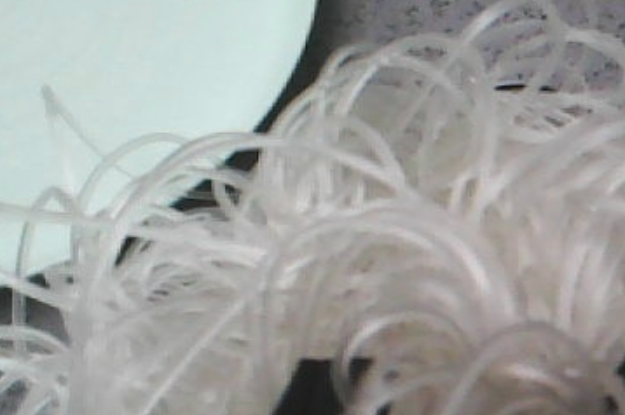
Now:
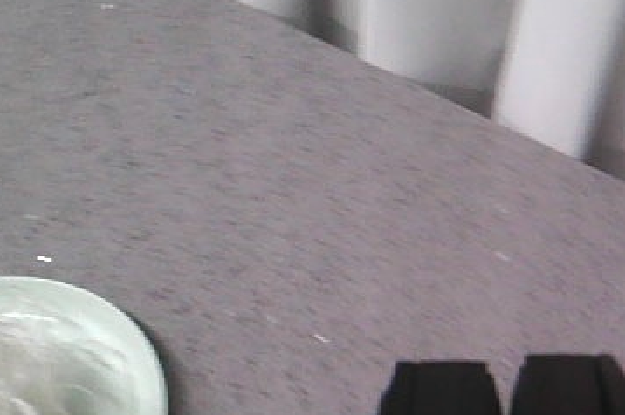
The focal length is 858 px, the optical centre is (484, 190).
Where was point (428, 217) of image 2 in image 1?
out of view
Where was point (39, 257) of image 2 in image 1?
out of view
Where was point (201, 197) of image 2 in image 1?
out of view
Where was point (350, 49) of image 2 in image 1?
out of view
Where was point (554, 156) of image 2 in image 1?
out of view
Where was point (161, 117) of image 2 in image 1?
out of view
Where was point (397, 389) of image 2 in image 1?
on the gripper
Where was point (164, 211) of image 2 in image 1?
out of view
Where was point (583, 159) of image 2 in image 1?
out of view
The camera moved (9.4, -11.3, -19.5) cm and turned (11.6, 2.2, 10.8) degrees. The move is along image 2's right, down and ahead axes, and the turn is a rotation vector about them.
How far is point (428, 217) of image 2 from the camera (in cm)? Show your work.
In image 1: out of view, so can't triangulate
Depth: about 53.5 cm
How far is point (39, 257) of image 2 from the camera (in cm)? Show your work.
In image 1: out of view, so can't triangulate
Depth: about 48.5 cm
